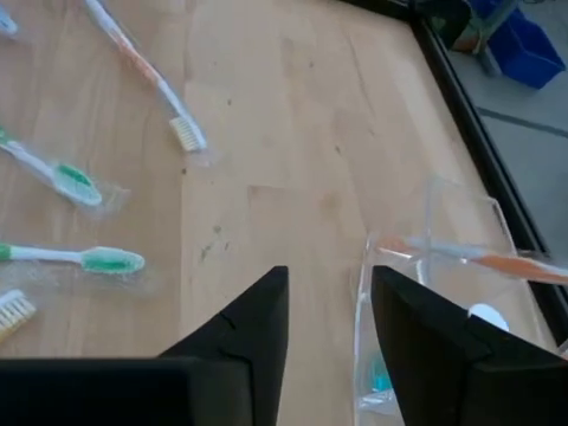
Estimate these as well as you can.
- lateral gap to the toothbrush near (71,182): left 5.5 inches
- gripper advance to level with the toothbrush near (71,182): 4.6 inches
